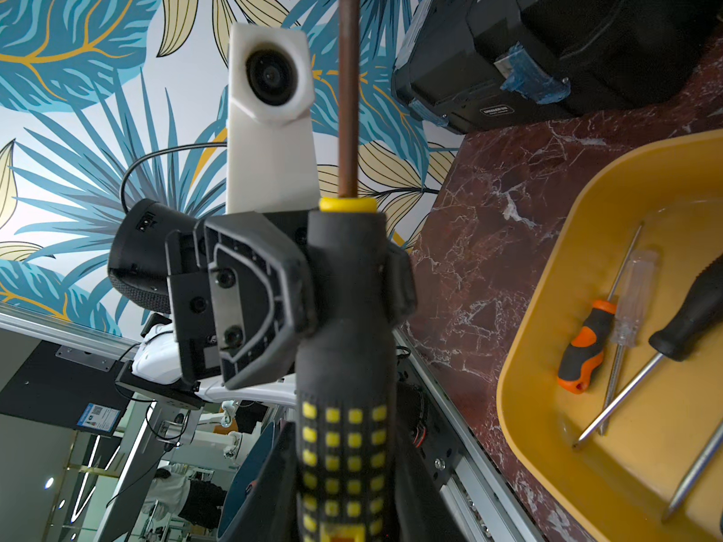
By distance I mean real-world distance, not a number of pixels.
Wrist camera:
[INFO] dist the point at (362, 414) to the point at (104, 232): 0.716 m
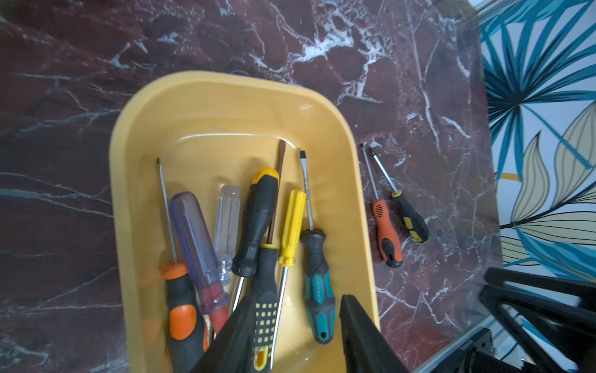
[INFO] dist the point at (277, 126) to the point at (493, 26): 0.790 m
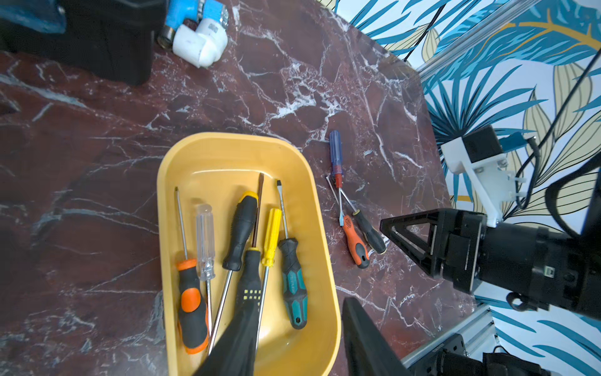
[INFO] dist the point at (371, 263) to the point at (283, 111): 0.295 m
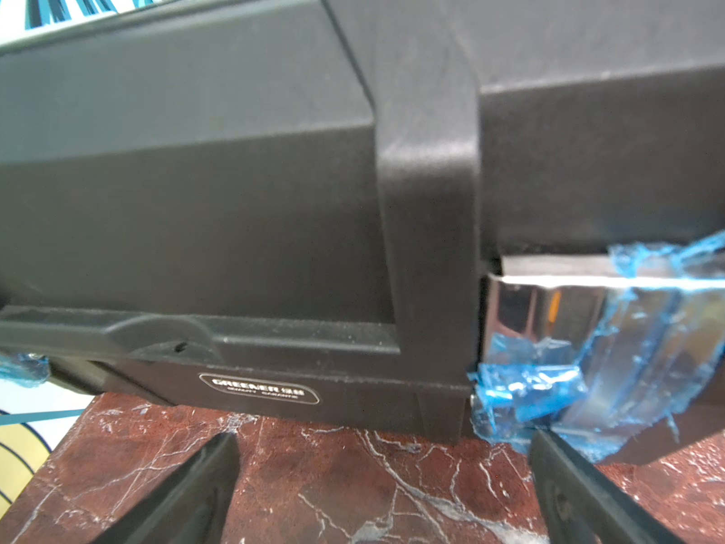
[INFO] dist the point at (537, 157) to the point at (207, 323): 0.099 m
